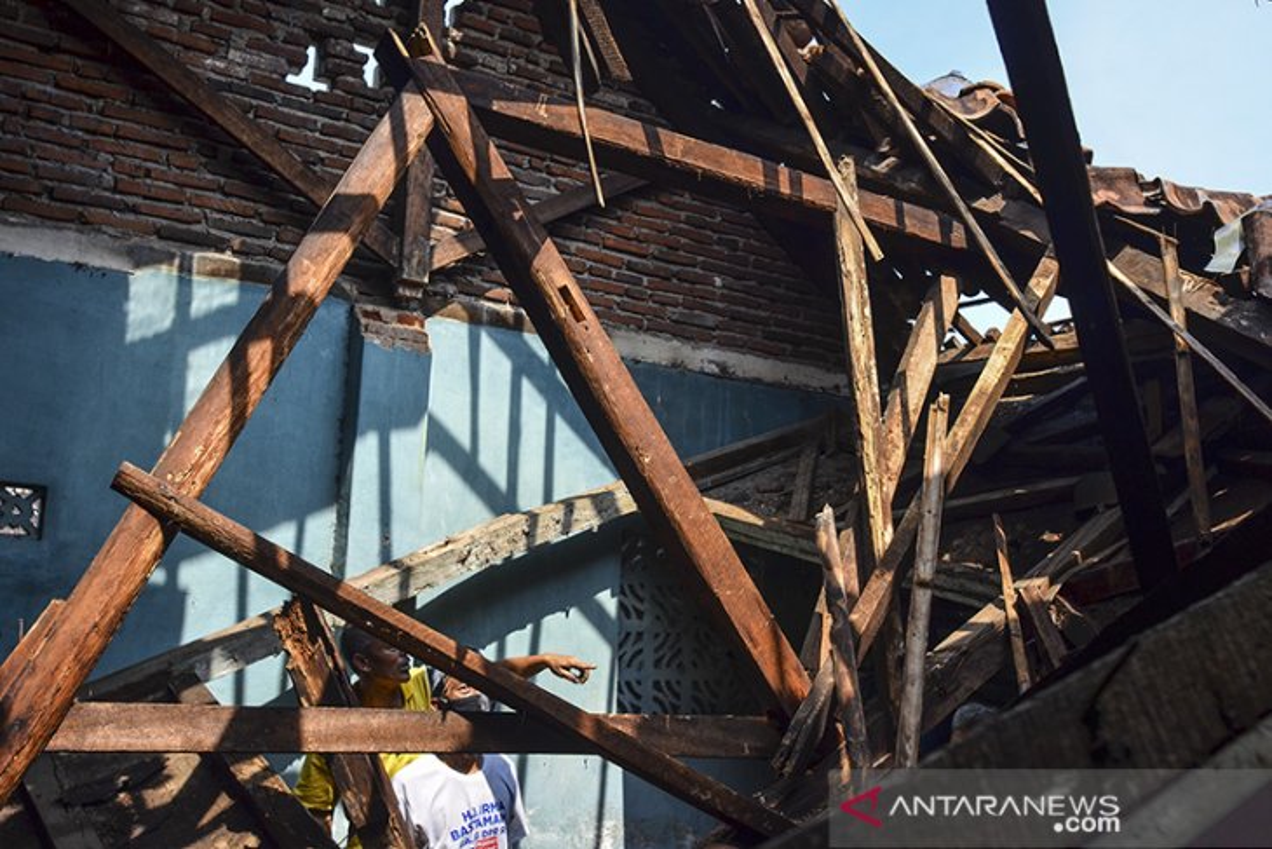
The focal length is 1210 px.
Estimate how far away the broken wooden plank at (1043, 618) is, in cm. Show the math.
Edge pixels: (1030, 579), (1055, 668)
Physical size ≈ 36.5 cm
Size in pixels = √((1055 − 1030)² + (668 − 579)²) = 92 px
Distance from the camera = focal length × physical size / size in pixels = 1210 × 36.5 / 92 = 480.1 cm
